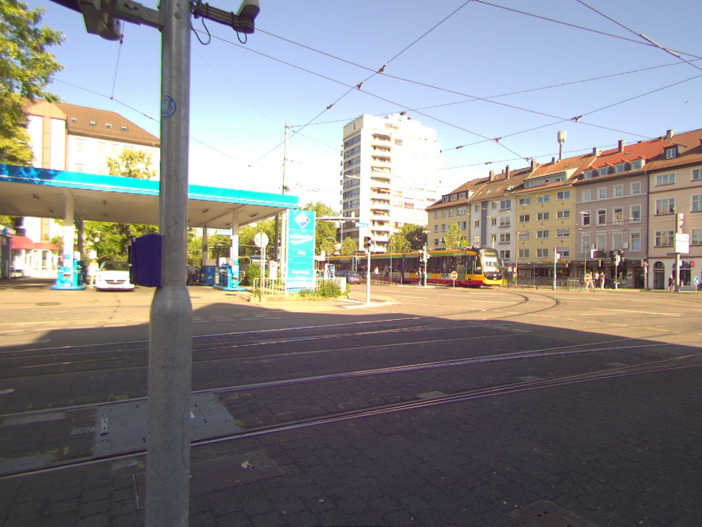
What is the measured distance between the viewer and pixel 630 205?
55.9 m

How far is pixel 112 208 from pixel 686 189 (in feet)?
195

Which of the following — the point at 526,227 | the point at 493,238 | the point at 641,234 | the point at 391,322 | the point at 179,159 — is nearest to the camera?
the point at 179,159

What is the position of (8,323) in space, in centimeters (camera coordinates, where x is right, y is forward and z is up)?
(-873, 1121, -147)

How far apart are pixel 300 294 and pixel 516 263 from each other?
198 feet

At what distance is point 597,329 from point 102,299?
16347 mm

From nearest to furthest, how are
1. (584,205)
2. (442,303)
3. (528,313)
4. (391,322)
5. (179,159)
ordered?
(179,159)
(391,322)
(528,313)
(442,303)
(584,205)

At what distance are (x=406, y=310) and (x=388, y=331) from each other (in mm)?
5292

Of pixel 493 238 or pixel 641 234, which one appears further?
pixel 493 238

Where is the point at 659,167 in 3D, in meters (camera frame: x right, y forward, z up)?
(38.27, 52.93, 11.38)

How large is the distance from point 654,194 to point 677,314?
4924 cm

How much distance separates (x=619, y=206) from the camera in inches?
2245

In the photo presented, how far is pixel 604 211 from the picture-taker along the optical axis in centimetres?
5872

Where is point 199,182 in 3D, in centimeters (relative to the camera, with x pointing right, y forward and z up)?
(-754, 2178, 387)

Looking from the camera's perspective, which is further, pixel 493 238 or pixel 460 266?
pixel 493 238

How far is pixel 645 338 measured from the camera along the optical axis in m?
8.67

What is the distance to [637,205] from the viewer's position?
2164 inches

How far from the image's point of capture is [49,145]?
4931cm

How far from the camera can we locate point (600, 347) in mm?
7709

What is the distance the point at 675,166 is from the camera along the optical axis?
51389 mm

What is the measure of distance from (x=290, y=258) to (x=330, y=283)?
212 cm

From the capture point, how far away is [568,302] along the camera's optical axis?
17721 mm
